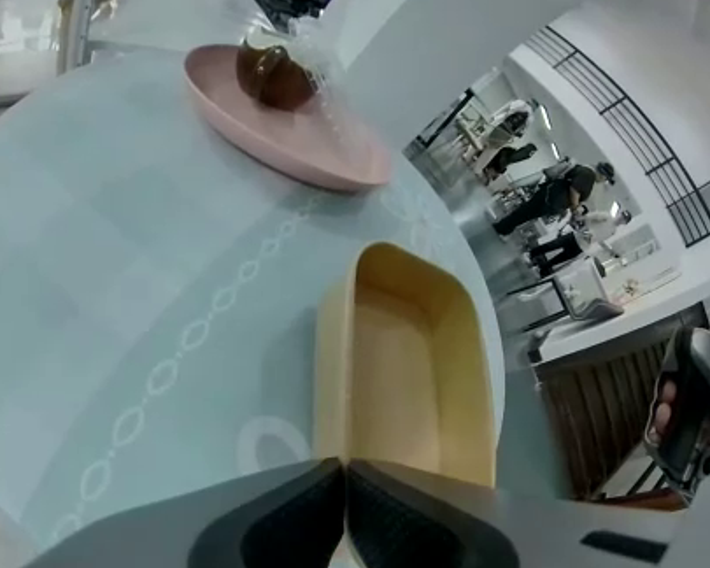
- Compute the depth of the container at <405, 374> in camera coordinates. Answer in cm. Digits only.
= 17
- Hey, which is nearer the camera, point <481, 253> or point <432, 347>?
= point <432, 347>
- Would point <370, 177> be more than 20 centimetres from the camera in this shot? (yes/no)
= Yes.
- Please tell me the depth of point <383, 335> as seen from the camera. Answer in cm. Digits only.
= 18
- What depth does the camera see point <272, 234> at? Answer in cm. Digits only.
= 21
